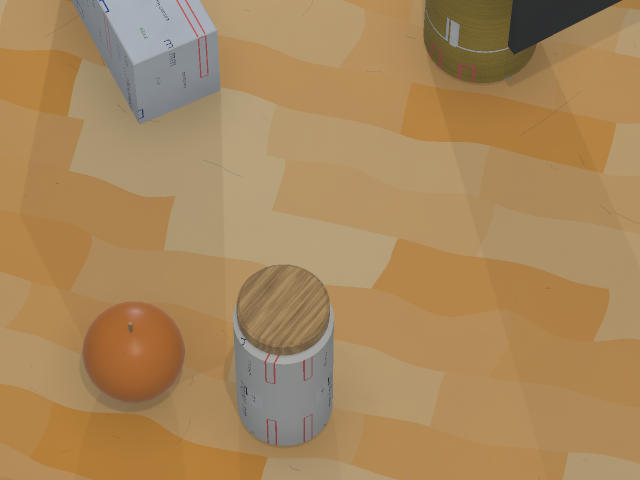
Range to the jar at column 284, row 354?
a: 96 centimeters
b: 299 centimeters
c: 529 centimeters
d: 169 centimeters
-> d
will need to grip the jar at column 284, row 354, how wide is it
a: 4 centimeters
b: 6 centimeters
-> b
